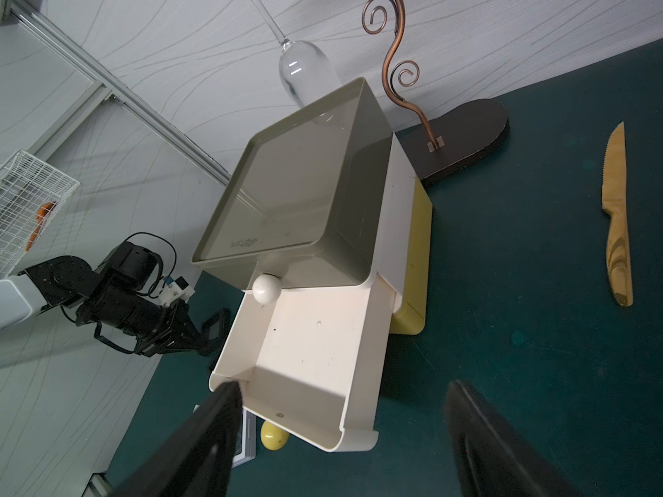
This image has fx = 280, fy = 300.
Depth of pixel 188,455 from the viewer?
about 0.067 m
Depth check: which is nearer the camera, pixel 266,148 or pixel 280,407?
pixel 280,407
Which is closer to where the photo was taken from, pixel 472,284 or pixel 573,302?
pixel 573,302
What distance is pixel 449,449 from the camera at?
about 0.282 m
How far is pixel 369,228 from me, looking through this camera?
about 0.263 m
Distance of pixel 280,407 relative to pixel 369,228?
about 0.214 m
